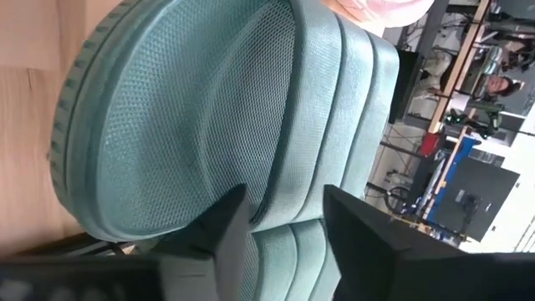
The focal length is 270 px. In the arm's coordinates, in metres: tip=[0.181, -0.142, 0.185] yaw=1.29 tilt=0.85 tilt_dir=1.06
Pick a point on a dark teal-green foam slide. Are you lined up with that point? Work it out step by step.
Dark teal-green foam slide: pixel (192, 116)
Where the gripper would land if lowered straight down: (281, 188)
Offset right in the picture ≈ -0.019 m
Offset up in the picture ≈ 0.030 m
Picture right, in the arm's axes = (cos(yaw), sin(yaw)) = (cos(1.29), sin(1.29)) = (0.277, 0.961)
Picture up, in the arm's axes = (-sin(yaw), cos(yaw)) = (-0.961, 0.277)
Move = offset right × picture right + offset up × picture up = -0.019 × (0.277, 0.961) + 0.030 × (-0.961, 0.277) = (-0.034, -0.010) m
New position = tip + move = (0.181, -0.142) + (-0.034, -0.010) = (0.147, -0.152) m
Distance to move = √((-0.034)² + (-0.010)²) = 0.035 m
Lined up (within 0.02 m)? 0.035 ≥ 0.02, so no
